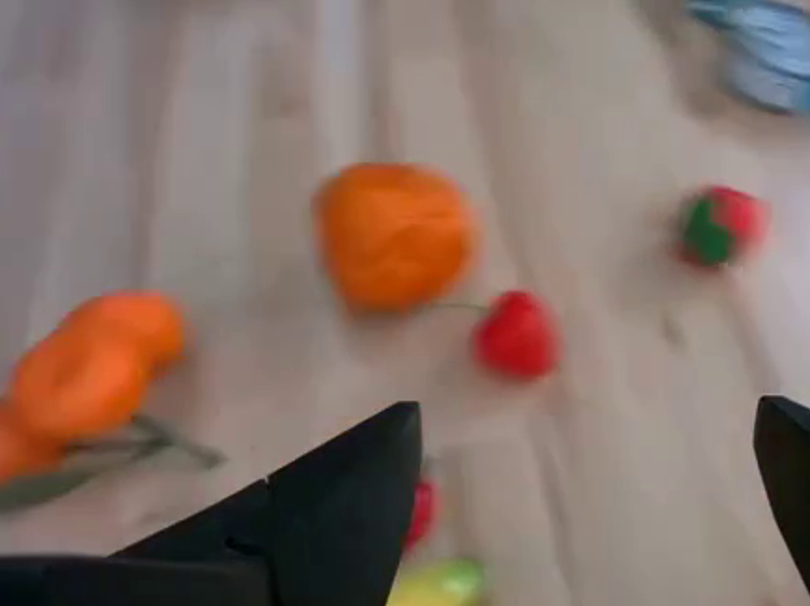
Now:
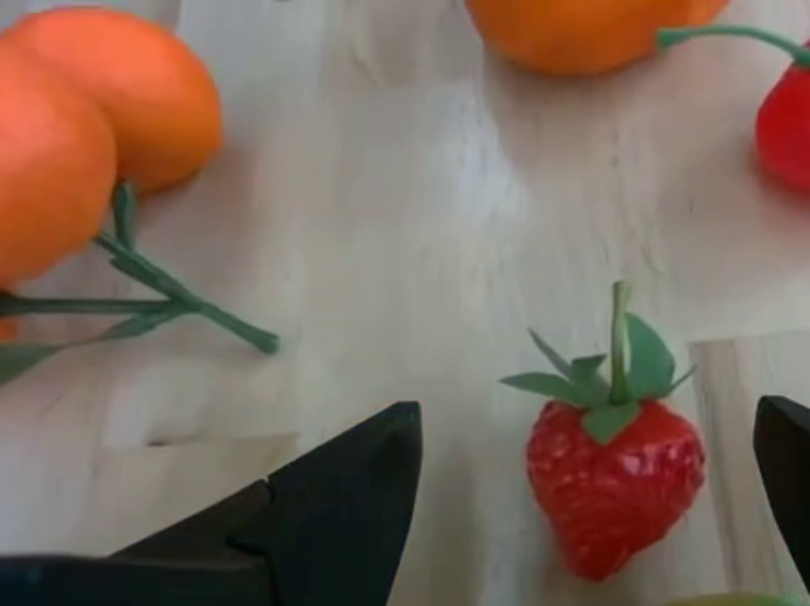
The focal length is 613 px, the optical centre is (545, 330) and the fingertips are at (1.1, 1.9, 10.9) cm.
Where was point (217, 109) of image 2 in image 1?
[185, 329]
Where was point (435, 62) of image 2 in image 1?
[309, 298]
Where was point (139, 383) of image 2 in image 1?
[140, 488]
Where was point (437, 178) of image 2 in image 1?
[312, 363]
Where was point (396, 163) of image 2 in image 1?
[289, 356]
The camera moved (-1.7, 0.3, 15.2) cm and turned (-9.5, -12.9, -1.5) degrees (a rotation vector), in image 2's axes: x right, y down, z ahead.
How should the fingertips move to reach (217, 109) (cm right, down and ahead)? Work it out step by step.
Match in image 1: (185, 329)
Lens distortion: small
Corrected for the turn = (185, 329) rotated by (9.5, 12.9, 1.5) degrees = (349, 224)
Shift in x = 349 − 217 = 132 px
Pixels from centre = 349 − 545 = -196 px
Depth = (focal length × move right − pixels from centre × move ahead) / shift = (613 × (-1.7) − (-196) × 15.2) / 132 = (-1042.1 − (-2979.2)) / 132 = 1937.1 / 132 = 14.7 cm
Right of the camera ≈ -8.0 cm
Down from the camera ≈ -5.4 cm
From the fingertips = (right, down, depth) − fingertips = (-8.0, -5.4, 14.7) − (1.1, 1.9, 10.9) = (-9.1, -7.3, 3.8) cm
Would closing now pinch that exact spot? no
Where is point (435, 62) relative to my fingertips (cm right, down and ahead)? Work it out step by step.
Match in image 1: (309, 298)
Lens distortion: small
Corrected for the turn = (309, 298) rotated by (9.5, 12.9, 1.5) degrees = (456, 194)
Shift in y = 194 − 62 = 132 px
Pixels from centre = 194 − 330 = -136 px
Depth = (focal length × move down − pixels from centre × move ahead) / shift = (613 × 0.3 − (-136) × 15.2) / 132 = (183.9 − (-2067.2)) / 132 = 2251.1 / 132 = 17.1 cm
Right of the camera = (x − centre x) × depth / focal length = (435 − 545) × 17.1 / 613 = -3.1 cm
Down from the camera = (y − centre y) × depth / focal length = (62 − 330) × 17.1 / 613 = -7.5 cm
From the fingertips = (right, down, depth) − fingertips = (-3.1, -7.5, 17.1) − (1.1, 1.9, 10.9) = (-4.2, -9.4, 6.2) cm
Would closing now pinch that exact spot? no
